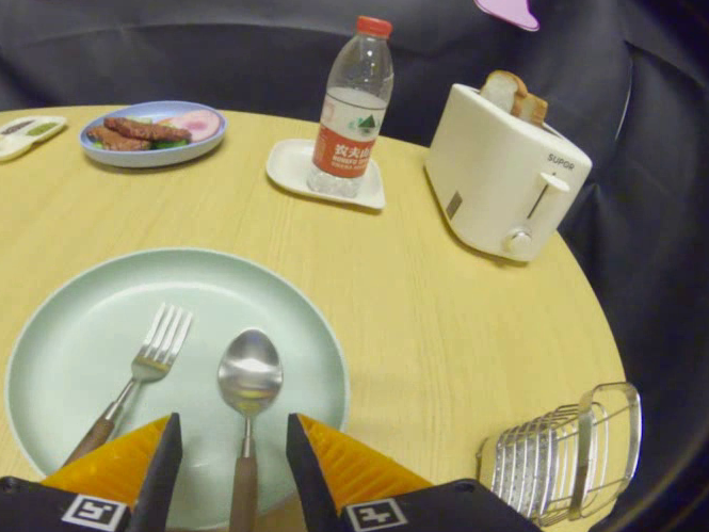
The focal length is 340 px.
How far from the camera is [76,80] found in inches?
17.73

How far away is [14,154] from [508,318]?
657 millimetres

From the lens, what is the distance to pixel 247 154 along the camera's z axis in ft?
1.360

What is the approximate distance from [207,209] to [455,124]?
32.5cm

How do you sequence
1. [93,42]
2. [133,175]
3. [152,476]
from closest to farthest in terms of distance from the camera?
[152,476] → [133,175] → [93,42]

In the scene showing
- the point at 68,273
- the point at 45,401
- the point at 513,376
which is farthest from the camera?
the point at 513,376

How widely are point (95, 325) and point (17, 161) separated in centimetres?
37.7

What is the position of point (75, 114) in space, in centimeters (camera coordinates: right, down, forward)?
(-48.0, -33.8, 41.5)

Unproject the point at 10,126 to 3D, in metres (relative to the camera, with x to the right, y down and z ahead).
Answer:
(-0.558, -0.298, 0.312)

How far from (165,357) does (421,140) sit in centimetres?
69.1

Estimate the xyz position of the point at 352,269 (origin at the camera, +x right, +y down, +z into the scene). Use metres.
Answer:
(-0.002, 0.003, 0.303)

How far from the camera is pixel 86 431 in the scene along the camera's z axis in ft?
0.413

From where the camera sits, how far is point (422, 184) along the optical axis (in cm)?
47.9

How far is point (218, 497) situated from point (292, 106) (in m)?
0.700

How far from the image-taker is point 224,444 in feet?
0.516

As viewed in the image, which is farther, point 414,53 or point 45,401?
point 414,53

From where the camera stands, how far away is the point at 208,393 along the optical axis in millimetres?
177

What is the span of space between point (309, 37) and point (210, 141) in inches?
14.67

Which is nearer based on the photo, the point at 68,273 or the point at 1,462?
the point at 1,462

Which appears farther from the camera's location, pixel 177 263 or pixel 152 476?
pixel 177 263

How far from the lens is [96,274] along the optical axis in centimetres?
18.1

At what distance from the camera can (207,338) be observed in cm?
20.2

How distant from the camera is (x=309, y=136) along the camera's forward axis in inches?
19.97
